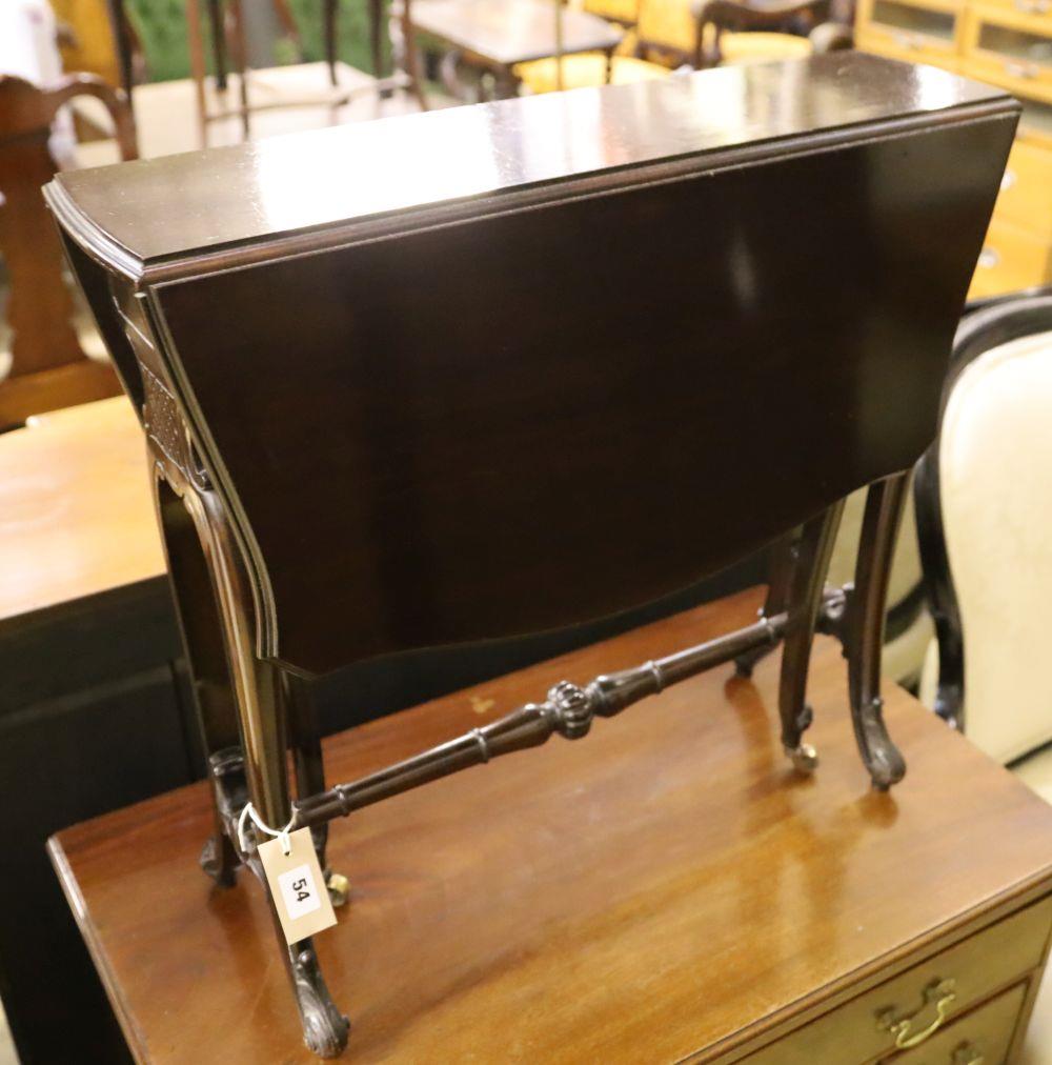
what is the distance from camera to the surface at (57, 754) minus the distance to the auction tag at pixel (297, 886)
Give it in cm.
=> 26 centimetres
At what distance from the camera does the table top at pixel (488, 149) appear in cm?
=> 133 centimetres
What distance separates the surface at (942, 535) from the camera in cm?
=> 184 centimetres
Depth to the surface at (681, 776), please. Give it in cm.
=> 174 centimetres
